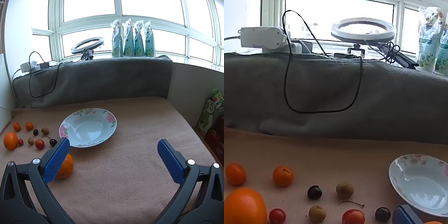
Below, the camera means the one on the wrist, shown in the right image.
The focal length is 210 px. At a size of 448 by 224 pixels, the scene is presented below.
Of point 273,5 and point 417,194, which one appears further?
point 273,5

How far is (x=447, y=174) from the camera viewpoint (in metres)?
0.383

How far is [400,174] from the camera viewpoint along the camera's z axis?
0.377 meters

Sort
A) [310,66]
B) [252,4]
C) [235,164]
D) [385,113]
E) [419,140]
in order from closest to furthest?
[235,164]
[310,66]
[385,113]
[419,140]
[252,4]

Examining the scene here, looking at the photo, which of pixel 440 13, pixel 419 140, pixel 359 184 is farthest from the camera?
pixel 440 13

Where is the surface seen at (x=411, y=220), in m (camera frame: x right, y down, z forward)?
(0.038, 0.050, 0.084)

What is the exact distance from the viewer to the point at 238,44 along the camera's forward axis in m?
0.463

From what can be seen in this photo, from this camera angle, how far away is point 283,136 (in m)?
0.462

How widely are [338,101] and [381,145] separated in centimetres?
14.8

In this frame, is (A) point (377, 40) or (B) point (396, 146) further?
(A) point (377, 40)

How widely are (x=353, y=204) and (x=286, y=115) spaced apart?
247 mm

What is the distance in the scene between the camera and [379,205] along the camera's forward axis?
0.315 meters

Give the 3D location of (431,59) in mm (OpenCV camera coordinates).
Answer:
(312, -178, 613)

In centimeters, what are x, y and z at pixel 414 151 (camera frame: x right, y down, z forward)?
(19.3, 8.9, 47.4)

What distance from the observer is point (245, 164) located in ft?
1.223

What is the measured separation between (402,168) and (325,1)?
1058mm

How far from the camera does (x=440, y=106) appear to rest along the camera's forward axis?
470 mm

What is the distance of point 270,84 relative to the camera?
43.0cm

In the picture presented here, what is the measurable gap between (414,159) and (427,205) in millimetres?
115

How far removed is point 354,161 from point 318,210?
0.565 ft

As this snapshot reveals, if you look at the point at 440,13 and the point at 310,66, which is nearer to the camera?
the point at 310,66

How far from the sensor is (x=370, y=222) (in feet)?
0.917

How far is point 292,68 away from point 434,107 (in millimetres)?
340
